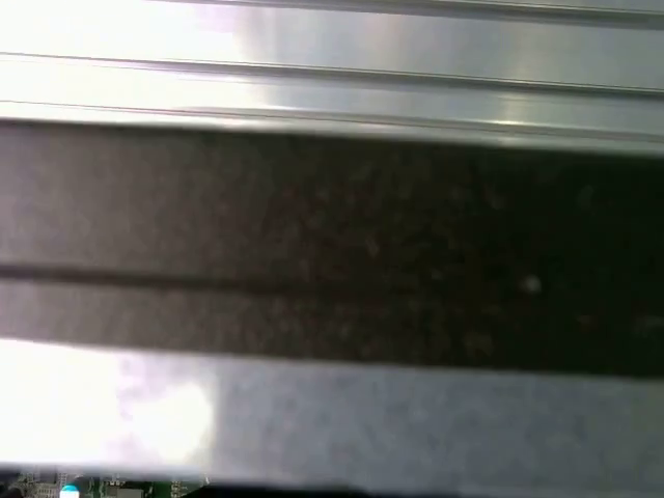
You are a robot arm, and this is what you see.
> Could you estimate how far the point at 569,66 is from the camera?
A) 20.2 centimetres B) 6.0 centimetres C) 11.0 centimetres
A)
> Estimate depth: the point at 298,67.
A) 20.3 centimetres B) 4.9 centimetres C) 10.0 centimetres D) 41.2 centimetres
A)
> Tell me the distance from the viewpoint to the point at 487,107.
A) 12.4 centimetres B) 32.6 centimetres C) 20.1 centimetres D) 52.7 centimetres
C)
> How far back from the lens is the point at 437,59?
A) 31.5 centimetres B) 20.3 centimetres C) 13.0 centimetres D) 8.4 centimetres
B)
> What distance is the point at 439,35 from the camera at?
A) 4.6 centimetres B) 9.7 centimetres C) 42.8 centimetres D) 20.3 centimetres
D)
